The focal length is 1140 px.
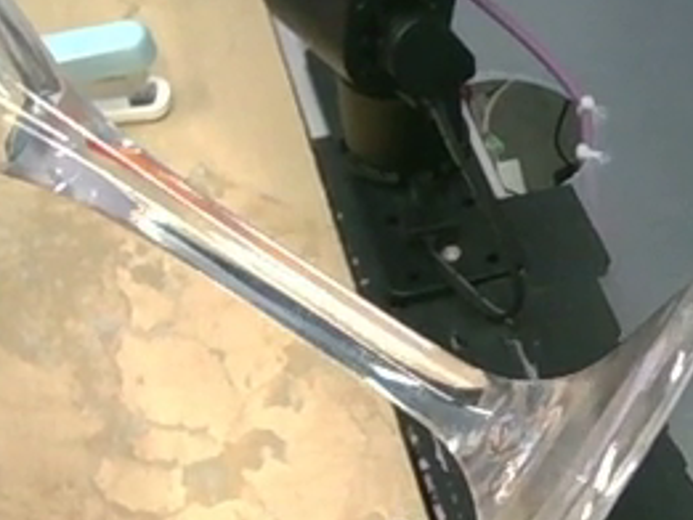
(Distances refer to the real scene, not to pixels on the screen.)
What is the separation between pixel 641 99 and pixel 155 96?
27.3cm

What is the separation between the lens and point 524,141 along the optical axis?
0.619 meters

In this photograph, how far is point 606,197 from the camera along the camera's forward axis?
0.593m

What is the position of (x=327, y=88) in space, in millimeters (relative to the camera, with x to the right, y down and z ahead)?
(-7, -96, 668)

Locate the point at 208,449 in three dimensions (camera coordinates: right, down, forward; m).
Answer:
(-0.059, 0.085, 0.521)

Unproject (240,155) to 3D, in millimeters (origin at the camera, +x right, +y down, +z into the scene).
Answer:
(-54, -56, 648)

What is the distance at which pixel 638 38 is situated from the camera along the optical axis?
679mm

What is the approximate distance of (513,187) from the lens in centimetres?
60.2

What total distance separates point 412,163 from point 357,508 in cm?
18.3

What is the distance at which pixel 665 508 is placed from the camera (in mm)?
467

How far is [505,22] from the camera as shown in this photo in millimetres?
690

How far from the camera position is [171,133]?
665mm

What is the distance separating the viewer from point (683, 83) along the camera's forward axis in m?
0.649

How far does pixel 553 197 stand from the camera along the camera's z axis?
595 mm
